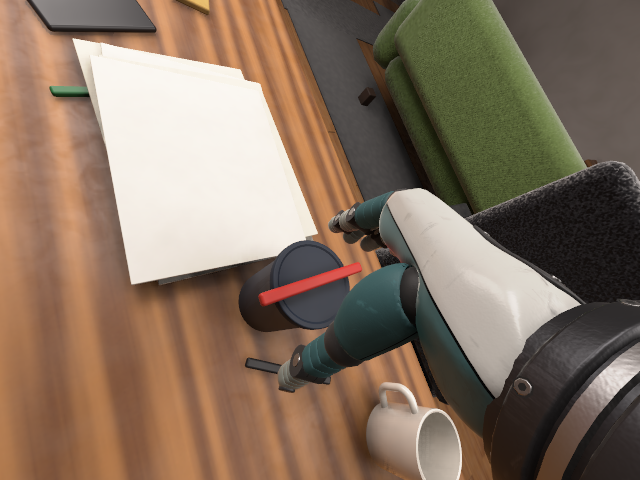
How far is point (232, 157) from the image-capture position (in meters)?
0.397

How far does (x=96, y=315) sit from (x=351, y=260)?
365 millimetres

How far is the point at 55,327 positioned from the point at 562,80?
15.721 feet

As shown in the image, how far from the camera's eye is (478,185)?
1457mm

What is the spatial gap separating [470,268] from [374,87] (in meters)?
2.667

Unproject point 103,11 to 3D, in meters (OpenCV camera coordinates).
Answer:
(-0.311, -0.329, 0.384)

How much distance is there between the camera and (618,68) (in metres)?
2.875

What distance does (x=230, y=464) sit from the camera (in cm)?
29.6

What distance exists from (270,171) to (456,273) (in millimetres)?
387

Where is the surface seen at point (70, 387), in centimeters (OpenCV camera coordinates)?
(-23.4, 13.8, 25.0)

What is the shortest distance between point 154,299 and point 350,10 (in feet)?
10.786

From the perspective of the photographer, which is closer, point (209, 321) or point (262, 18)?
point (209, 321)

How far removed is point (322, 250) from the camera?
0.992 feet

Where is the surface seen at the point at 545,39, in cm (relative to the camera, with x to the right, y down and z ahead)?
(276.8, -246.1, 327.4)

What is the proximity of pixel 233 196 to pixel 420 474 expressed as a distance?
41.8cm

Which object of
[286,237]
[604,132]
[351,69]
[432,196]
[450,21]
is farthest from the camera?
[604,132]

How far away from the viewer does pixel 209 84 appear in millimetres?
420

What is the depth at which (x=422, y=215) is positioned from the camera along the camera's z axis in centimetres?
10.9

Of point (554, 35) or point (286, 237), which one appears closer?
point (286, 237)

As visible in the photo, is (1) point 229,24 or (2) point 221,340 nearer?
(2) point 221,340

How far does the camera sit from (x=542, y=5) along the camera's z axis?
324.3cm

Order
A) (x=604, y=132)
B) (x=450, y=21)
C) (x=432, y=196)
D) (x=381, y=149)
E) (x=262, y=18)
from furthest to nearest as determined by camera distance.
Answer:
(x=604, y=132) > (x=381, y=149) > (x=450, y=21) > (x=262, y=18) > (x=432, y=196)

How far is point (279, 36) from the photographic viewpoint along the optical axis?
605mm
